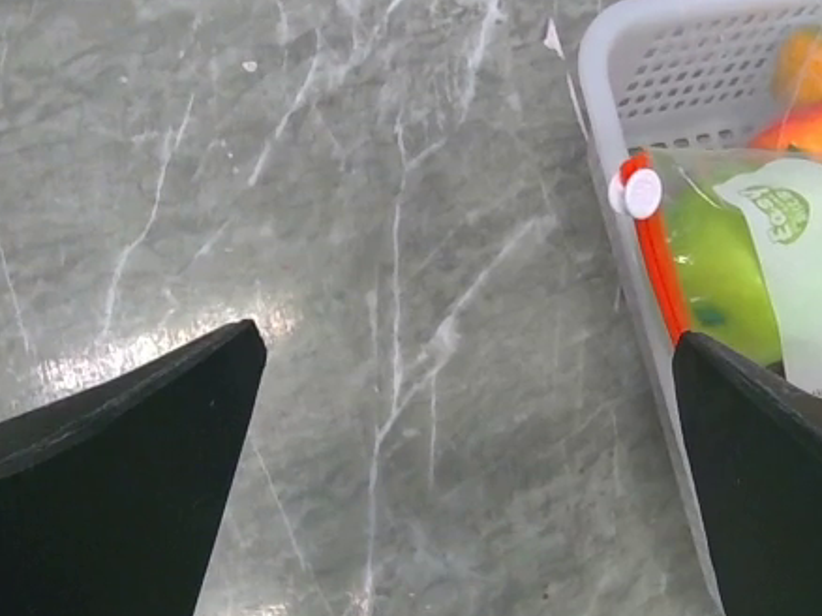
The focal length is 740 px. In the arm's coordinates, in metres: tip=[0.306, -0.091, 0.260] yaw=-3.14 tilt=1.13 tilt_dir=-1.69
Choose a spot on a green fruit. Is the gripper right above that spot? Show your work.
Green fruit: pixel (710, 243)
Spot straight below the gripper: (367, 395)
Offset right in the image ≈ 0.099 m
Offset up in the image ≈ 0.047 m
Image right, in the arm's axes = (cos(yaw), sin(yaw)) = (cos(-3.14), sin(-3.14)) = (-1.000, -0.002)
Image up, in the arm's axes = (-sin(yaw), cos(yaw)) = (0.002, -1.000)
Move = offset right · image right + offset up · image up = 0.099 · (-1.000, -0.002) + 0.047 · (0.002, -1.000) = (-0.099, -0.047) m
Target = tip + move = (0.306, -0.091) + (-0.099, -0.047) = (0.207, -0.138) m
Length of the move = √((-0.099)² + (-0.047)²) = 0.110 m
Lined up (within 0.02 m)? 0.110 ≥ 0.02, so no
